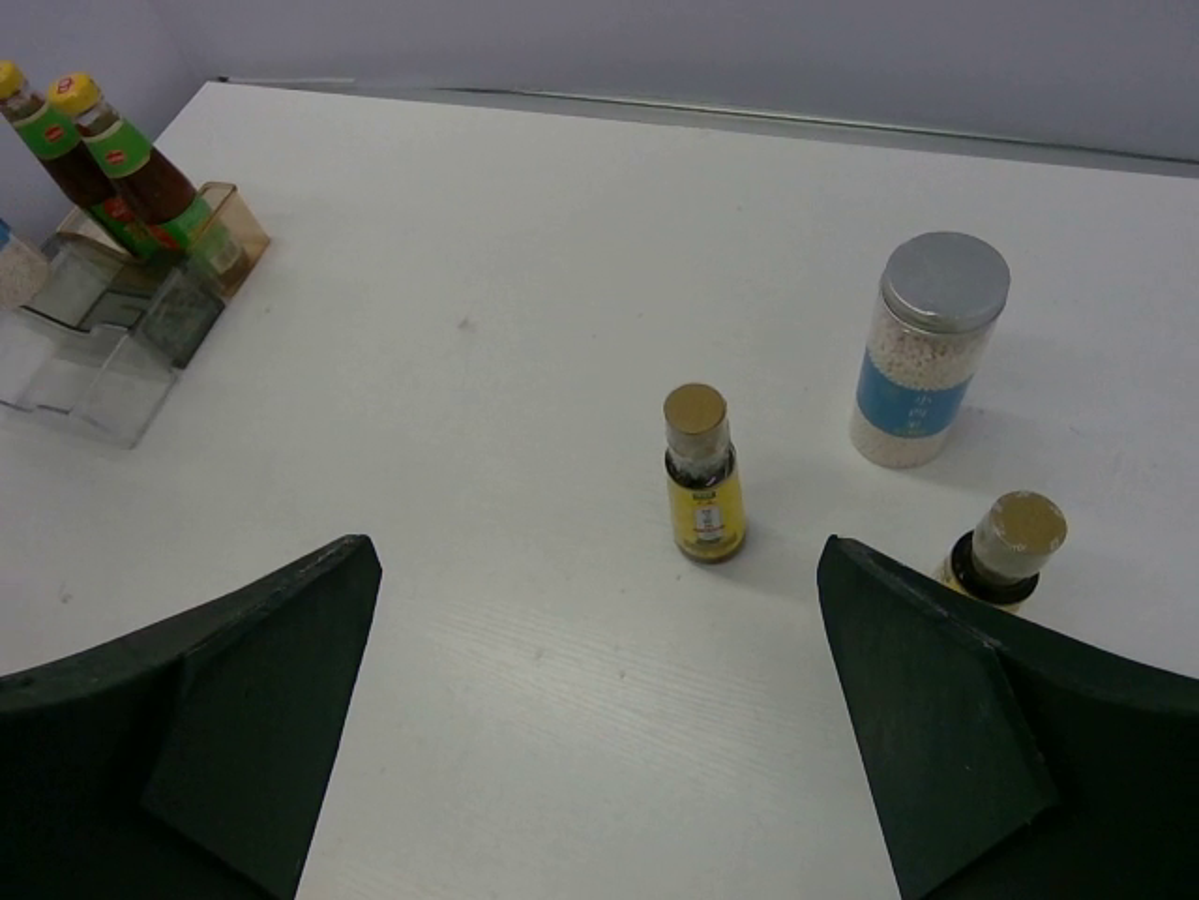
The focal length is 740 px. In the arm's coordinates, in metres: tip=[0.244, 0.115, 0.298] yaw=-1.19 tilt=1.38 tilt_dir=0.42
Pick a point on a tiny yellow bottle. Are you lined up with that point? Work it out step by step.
Tiny yellow bottle: pixel (701, 458)
Going straight down, the gripper lands at: (695, 753)
Error right in the image: about 0.018 m
Error up in the image: about 0.115 m
Image right, in the arm's axes = (cos(yaw), sin(yaw)) = (cos(-1.19), sin(-1.19)) = (0.372, -0.928)
Image up, in the arm's axes = (-sin(yaw), cos(yaw)) = (0.928, 0.372)
Move = error right * image right + error up * image up = 0.018 * (0.372, -0.928) + 0.115 * (0.928, 0.372) = (0.113, 0.026) m
Target = tip + move = (0.244, 0.115) + (0.113, 0.026) = (0.357, 0.141) m
Length of the move = sqrt(0.113^2 + 0.026^2) = 0.116 m
Lined up (within 0.02 m)? 0.116 >= 0.02, so no
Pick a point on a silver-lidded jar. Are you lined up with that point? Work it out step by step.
Silver-lidded jar: pixel (943, 289)
Going straight down, the gripper lands at: (695, 753)
Error right in the image: about 0.139 m
Error up in the image: about 0.186 m
Image right, in the arm's axes = (cos(yaw), sin(yaw)) = (cos(-1.19), sin(-1.19)) = (0.372, -0.928)
Image up, in the arm's axes = (-sin(yaw), cos(yaw)) = (0.928, 0.372)
Move = error right * image right + error up * image up = 0.139 * (0.372, -0.928) + 0.186 * (0.928, 0.372) = (0.224, -0.060) m
Target = tip + move = (0.244, 0.115) + (0.224, -0.060) = (0.468, 0.055) m
Length of the move = sqrt(0.224^2 + (-0.060)^2) = 0.232 m
Lined up (within 0.02 m)? 0.232 >= 0.02, so no
